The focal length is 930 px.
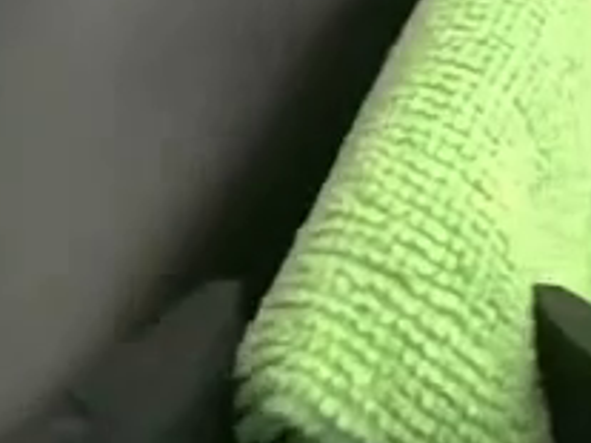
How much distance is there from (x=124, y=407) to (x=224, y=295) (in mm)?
28

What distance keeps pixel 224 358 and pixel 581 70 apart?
0.065 m

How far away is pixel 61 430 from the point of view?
0.226ft

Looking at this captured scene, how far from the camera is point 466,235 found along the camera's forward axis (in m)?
0.101

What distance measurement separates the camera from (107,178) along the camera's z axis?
13.6cm

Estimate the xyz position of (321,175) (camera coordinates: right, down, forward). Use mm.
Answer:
(4, -8, 157)

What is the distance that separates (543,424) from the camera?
0.096 metres

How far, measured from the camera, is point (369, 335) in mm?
93

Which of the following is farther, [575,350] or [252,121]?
[252,121]

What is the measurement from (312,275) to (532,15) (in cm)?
4.9

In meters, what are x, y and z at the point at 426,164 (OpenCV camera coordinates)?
(0.015, -0.007, 0.105)

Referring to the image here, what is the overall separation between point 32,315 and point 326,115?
0.064 meters

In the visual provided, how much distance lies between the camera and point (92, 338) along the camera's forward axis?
12.5cm

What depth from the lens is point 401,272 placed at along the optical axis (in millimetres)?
97

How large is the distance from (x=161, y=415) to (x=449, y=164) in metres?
0.048

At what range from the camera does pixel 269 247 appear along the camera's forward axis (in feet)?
0.478

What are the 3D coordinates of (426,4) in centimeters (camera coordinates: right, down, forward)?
(1.8, -3.0, 12.6)

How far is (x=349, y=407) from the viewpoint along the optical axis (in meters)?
0.090

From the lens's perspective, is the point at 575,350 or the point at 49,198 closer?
the point at 575,350

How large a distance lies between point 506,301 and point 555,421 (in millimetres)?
13
